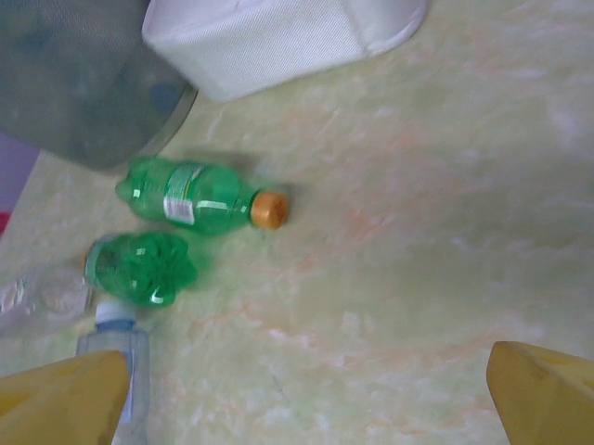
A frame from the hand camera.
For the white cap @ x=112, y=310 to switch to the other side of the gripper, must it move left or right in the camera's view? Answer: right
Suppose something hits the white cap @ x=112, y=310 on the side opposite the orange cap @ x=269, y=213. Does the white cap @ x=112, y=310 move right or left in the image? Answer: right
